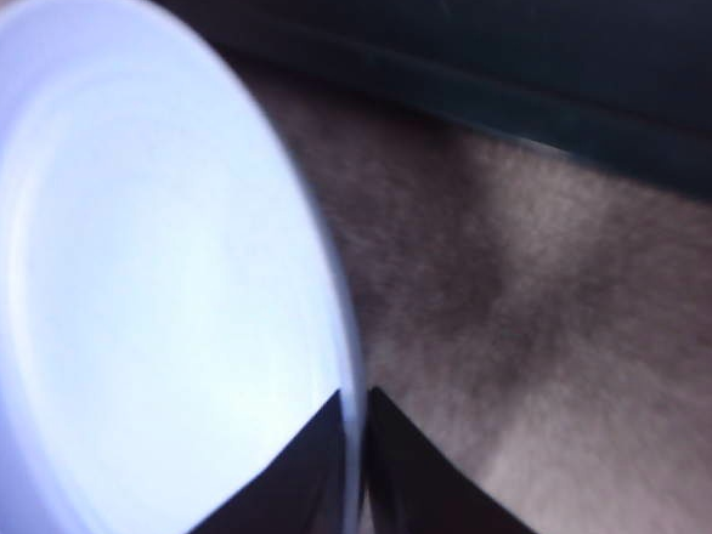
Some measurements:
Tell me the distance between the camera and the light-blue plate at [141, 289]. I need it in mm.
167 mm

